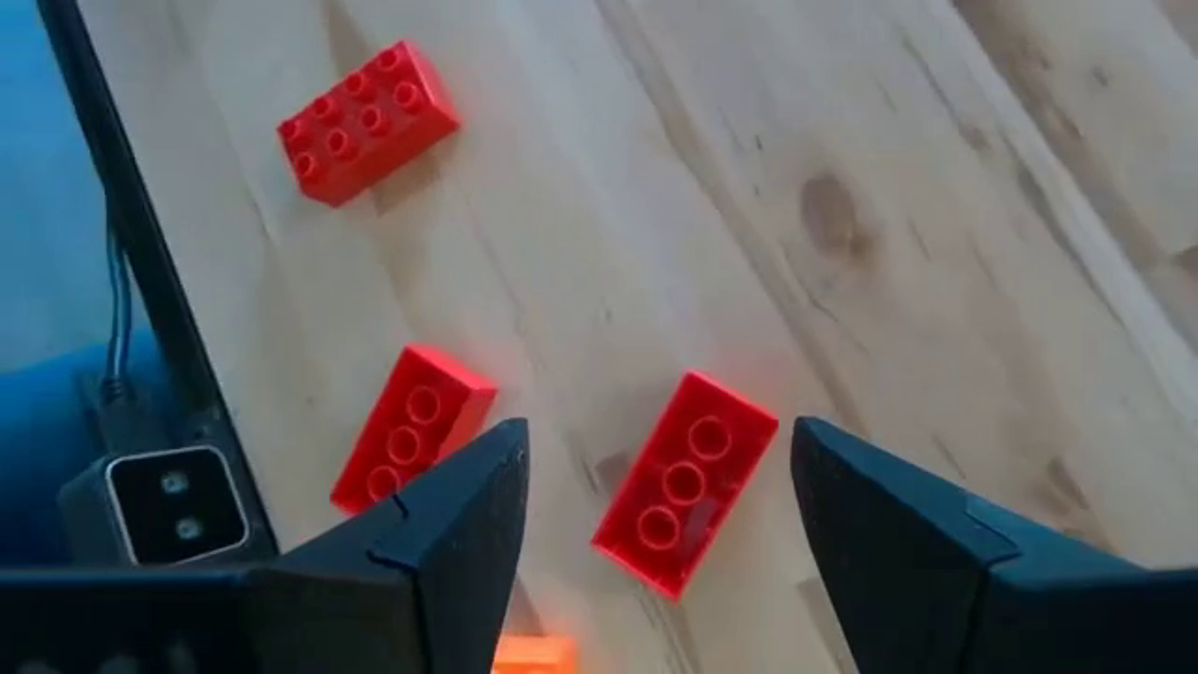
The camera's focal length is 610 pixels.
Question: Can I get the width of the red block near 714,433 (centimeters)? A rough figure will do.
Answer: Edge to edge, the red block near 714,433 spans 3 cm.

